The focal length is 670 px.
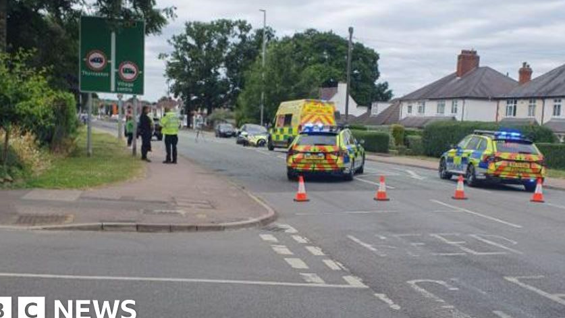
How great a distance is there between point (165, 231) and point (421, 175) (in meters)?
15.1

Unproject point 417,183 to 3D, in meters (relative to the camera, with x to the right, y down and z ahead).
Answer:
(3.98, 0.72, 19.84)

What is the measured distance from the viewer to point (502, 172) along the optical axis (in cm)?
1847

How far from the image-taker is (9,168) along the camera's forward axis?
13838 millimetres

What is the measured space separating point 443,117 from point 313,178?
139 ft

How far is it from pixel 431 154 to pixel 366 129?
11913 mm

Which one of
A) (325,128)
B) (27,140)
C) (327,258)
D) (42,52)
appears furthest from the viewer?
(42,52)

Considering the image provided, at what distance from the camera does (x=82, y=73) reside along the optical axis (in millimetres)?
21558

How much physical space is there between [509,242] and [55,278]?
653 cm

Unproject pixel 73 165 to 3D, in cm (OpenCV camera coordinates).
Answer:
(-569, 17, 1831)

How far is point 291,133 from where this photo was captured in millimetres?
35437

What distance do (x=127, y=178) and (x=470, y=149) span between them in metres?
9.92

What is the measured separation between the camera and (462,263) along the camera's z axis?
27.4 feet

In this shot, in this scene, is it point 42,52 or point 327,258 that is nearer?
point 327,258

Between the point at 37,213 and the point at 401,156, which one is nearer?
the point at 37,213

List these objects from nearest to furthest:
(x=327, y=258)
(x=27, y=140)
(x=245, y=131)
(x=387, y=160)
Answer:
1. (x=327, y=258)
2. (x=27, y=140)
3. (x=387, y=160)
4. (x=245, y=131)

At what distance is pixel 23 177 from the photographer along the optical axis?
45.5 ft

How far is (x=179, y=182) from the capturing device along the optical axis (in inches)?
644

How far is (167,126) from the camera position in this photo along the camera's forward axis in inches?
840

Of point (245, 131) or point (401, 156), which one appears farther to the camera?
point (245, 131)

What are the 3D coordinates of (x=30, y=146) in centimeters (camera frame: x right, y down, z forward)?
(-640, -31, 1706)

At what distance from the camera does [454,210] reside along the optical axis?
45.0ft

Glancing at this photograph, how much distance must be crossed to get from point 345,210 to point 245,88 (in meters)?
52.9
